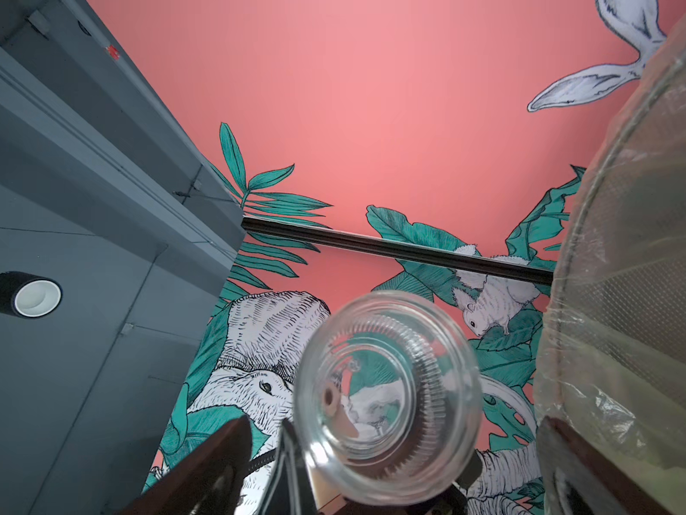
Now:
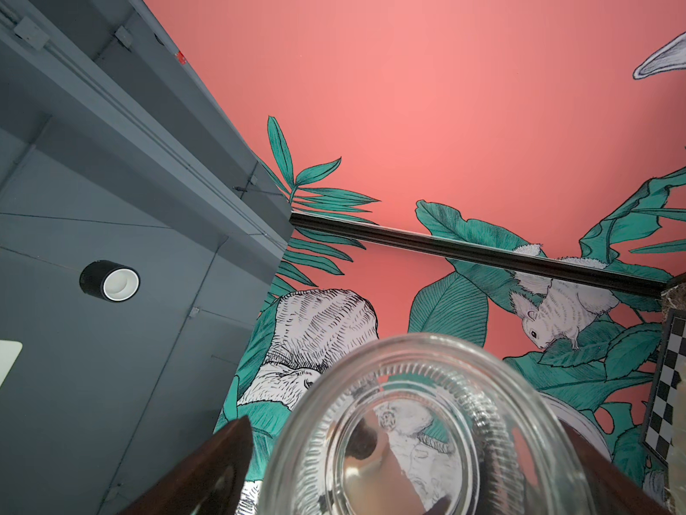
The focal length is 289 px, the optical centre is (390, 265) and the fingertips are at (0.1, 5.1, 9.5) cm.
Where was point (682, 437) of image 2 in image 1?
[540, 360]
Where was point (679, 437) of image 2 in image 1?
[540, 362]
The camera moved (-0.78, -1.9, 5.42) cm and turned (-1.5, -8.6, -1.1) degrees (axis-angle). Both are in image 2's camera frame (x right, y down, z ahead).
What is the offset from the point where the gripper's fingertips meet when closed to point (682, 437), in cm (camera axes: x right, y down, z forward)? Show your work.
Match in image 1: (540, 360)
Lens distortion: small
With the camera's turn undone = (540, 360) rotated by (1.5, 8.6, 1.1) degrees = (596, 364)
Parallax in x = 596 − 682 = -86 px
Pixels from centre = 596 − 390 = 206 px
Depth = (focal length × move right − pixels from centre × move ahead) / parallax = (289 × (-0.78) − 206 × 5.42) / (-86) = (-225.42 − 1116.52) / (-86) = -1341.94 / (-86) = 15.6 cm
Right of the camera ≈ 15.8 cm
Down from the camera ≈ 8.6 cm
Offset = (right, down, depth) − fingertips = (15.8, 8.6, 15.6) − (0.1, 5.1, 9.5) = (15.7, 3.5, 6.1) cm
Would closing now pinch that exact spot? no
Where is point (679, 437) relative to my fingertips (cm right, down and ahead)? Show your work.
Match in image 1: (540, 362)
Lens distortion: small
With the camera's turn undone = (540, 362) rotated by (1.5, 8.6, 1.1) degrees = (596, 366)
Parallax in x = 596 − 679 = -83 px
Pixels from centre = 596 − 390 = 206 px
Depth = (focal length × move right − pixels from centre × move ahead) / parallax = (289 × (-0.78) − 206 × 5.42) / (-83) = (-225.42 − 1116.52) / (-83) = -1341.94 / (-83) = 16.2 cm
Right of the camera ≈ 16.3 cm
Down from the camera ≈ 9.0 cm
Offset = (right, down, depth) − fingertips = (16.3, 9.0, 16.2) − (0.1, 5.1, 9.5) = (16.2, 3.9, 6.7) cm
Would closing now pinch that exact spot? no
